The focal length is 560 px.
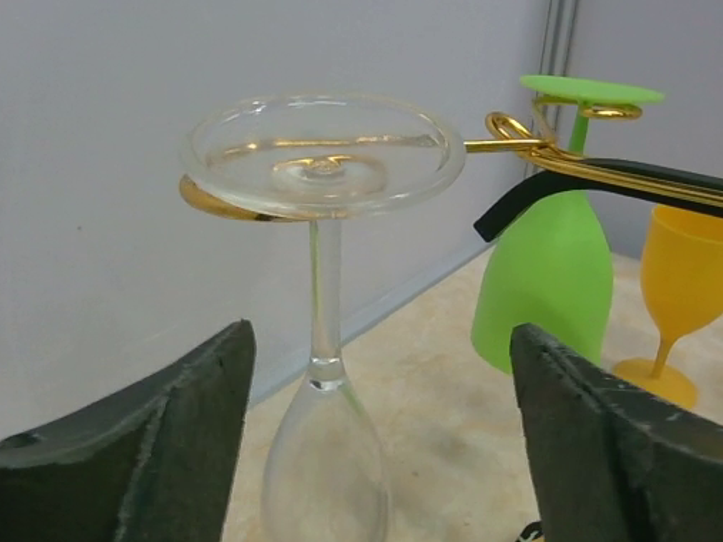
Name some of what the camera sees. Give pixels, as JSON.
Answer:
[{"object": "wine glass", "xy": [327, 351]}]

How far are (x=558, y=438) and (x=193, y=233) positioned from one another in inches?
14.23

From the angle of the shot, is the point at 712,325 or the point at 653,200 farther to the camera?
the point at 712,325

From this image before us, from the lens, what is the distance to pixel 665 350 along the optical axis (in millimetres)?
485

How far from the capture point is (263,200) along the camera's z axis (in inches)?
5.36

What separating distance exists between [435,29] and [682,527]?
577mm

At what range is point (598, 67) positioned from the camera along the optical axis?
0.74 metres

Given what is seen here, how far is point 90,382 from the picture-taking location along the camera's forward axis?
0.40m

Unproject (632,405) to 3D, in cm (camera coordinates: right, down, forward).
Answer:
(4.3, 2.2, 8.7)

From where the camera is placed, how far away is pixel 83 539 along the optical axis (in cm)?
6.8

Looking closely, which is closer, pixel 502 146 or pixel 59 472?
pixel 59 472

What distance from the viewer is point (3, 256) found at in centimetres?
32.7

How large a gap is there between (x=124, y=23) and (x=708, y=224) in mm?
469

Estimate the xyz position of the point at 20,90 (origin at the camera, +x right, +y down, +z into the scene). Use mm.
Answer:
(-186, -99, 307)

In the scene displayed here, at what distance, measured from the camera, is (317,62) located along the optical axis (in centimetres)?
46.0

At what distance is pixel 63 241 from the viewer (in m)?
0.35

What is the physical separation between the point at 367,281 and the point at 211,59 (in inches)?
11.49

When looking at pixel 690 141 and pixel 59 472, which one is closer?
pixel 59 472
